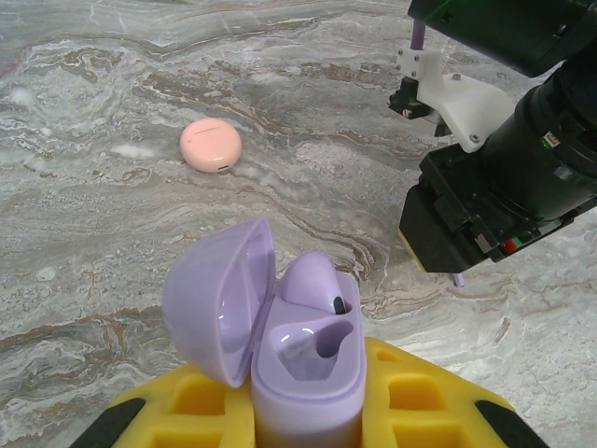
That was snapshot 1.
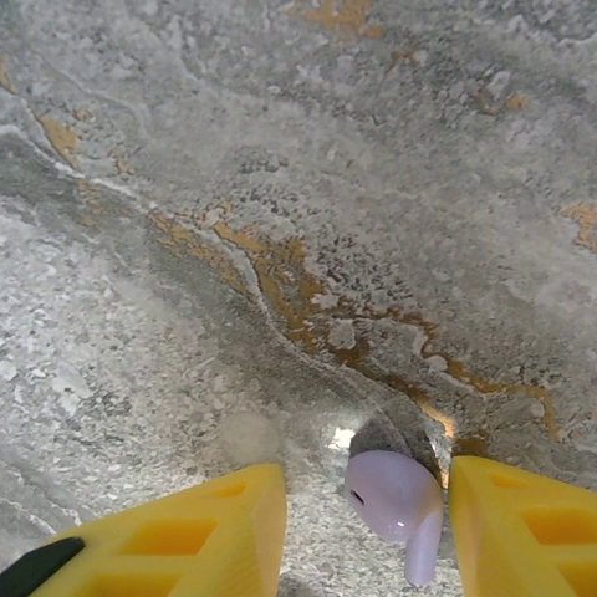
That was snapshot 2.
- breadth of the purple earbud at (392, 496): 15 mm
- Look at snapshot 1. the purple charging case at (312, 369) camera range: 68 mm
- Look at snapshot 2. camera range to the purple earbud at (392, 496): 86 mm
